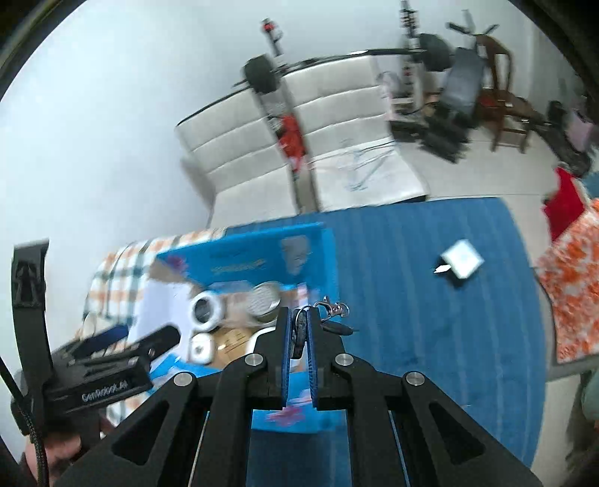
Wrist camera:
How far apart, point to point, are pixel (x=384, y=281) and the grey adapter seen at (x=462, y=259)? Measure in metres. 0.141 m
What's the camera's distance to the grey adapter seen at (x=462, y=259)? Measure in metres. 0.311 m
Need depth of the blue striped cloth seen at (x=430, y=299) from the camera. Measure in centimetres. 32.2 cm
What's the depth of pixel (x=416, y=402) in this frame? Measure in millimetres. 53 mm
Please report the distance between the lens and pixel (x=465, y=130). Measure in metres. 1.070 m
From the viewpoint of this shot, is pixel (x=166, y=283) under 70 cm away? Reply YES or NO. YES
